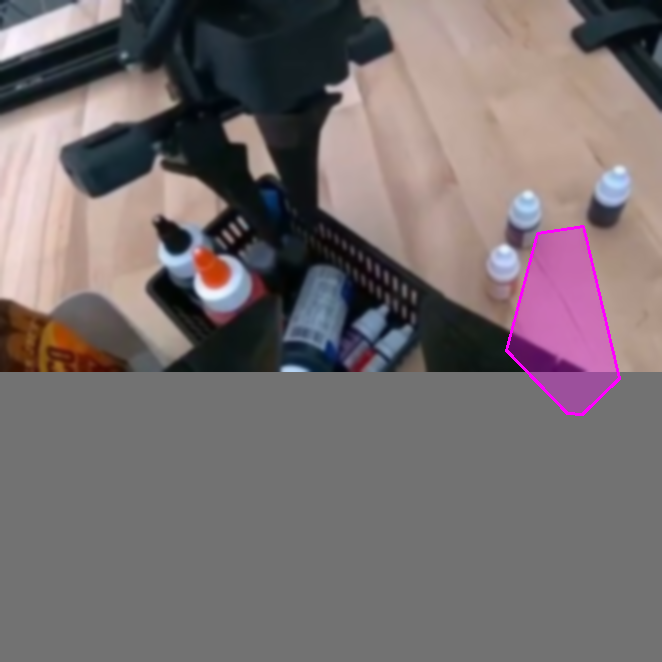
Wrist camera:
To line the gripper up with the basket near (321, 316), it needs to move 0.3 centimetres left.
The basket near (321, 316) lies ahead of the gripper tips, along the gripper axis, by 16.1 centimetres.
